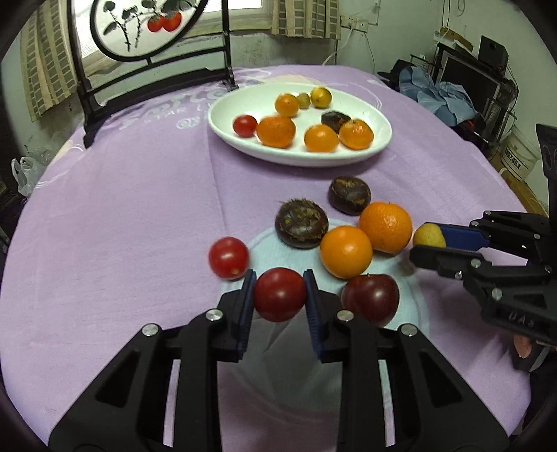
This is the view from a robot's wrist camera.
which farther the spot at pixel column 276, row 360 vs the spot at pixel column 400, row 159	spot at pixel column 400, row 159
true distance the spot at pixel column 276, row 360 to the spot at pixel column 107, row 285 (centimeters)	15.1
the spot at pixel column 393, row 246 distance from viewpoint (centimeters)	14.2
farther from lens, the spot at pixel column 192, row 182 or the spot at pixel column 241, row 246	spot at pixel column 192, row 182
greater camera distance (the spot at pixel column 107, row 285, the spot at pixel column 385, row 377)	spot at pixel column 107, row 285
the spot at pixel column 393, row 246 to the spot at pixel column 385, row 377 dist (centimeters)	9.7
